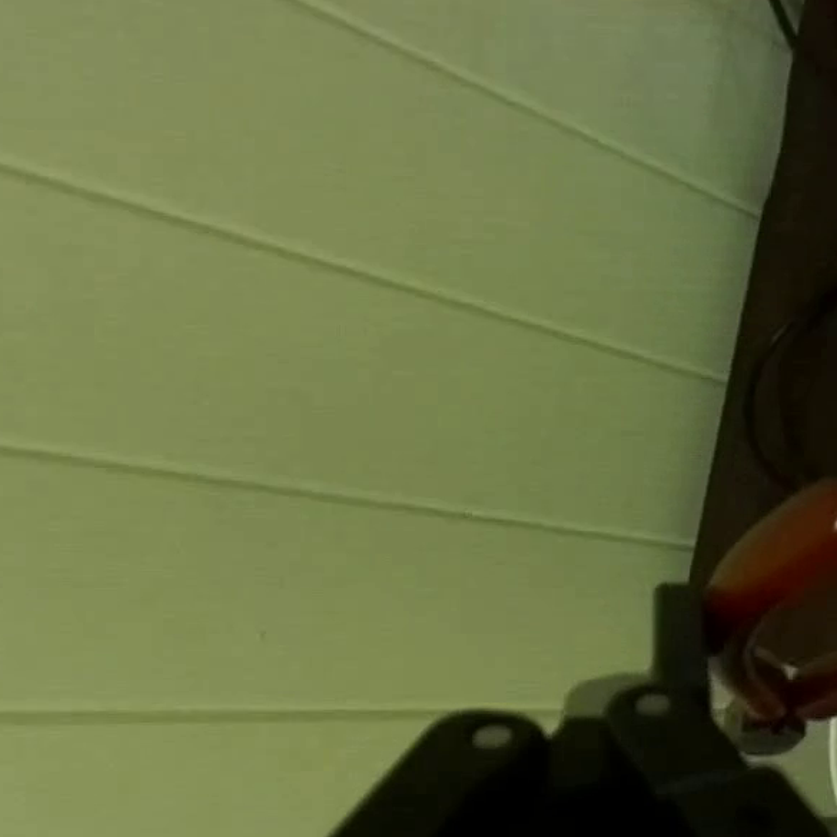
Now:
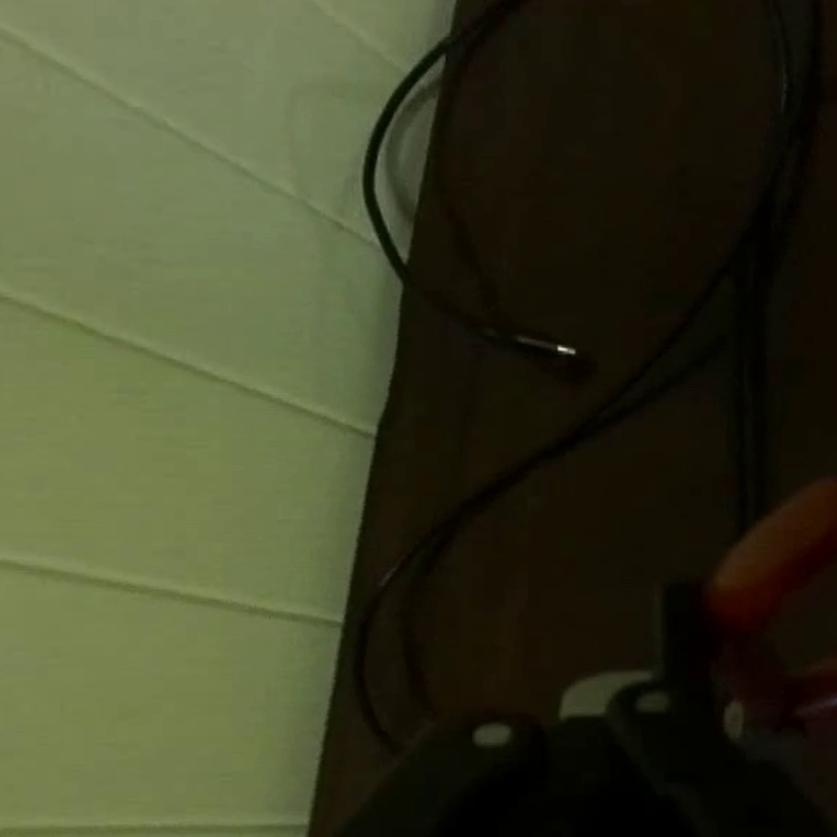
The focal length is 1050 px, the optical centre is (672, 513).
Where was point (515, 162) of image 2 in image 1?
out of view
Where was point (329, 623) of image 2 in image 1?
[717, 383]
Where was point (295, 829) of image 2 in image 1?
[682, 548]
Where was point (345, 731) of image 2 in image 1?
[729, 474]
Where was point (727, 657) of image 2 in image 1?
on the gripper
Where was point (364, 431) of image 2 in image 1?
[749, 212]
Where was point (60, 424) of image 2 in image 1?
[523, 199]
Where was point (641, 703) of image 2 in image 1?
on the gripper
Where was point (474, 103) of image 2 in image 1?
out of view
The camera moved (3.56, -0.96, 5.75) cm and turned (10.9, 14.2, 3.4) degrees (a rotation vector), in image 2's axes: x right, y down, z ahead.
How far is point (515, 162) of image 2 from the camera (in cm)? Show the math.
Same point in image 1: out of view, so can't triangulate
Depth ≈ 42.6 cm
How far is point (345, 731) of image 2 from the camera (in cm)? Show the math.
Same point in image 1: (729, 474)
Lens distortion: small
Without the rotation = (729, 474) rotated by (-10.9, -14.2, -3.4) degrees = (468, 682)
Parallax in x = 468 − 345 = 123 px
Pixels from centre = 468 − 672 = -204 px
Depth = (focal length × move right − pixels from centre × move ahead) / parallax = (1050 × 3.56 − (-204) × 5.75) / 123 = (3738 − (-1173)) / 123 = 4911 / 123 = 39.9 cm
